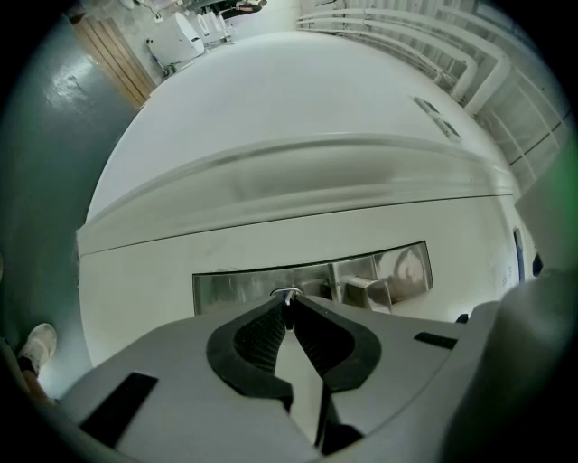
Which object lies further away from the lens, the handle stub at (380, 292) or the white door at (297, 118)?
The white door.
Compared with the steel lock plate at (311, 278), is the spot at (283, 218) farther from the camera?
Yep.
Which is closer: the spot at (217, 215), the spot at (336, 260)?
The spot at (336, 260).
